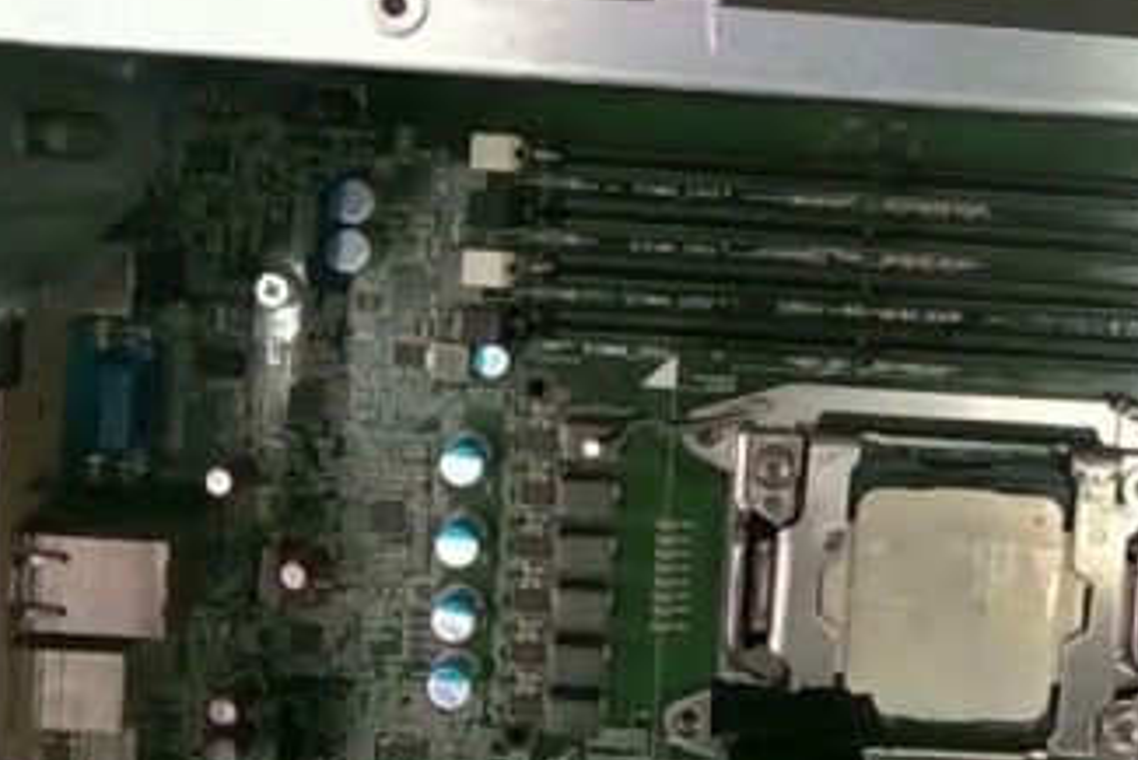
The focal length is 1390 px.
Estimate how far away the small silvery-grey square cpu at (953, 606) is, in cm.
26.6
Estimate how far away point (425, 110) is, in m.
0.262
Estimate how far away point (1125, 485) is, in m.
0.261
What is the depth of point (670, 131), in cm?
26.3
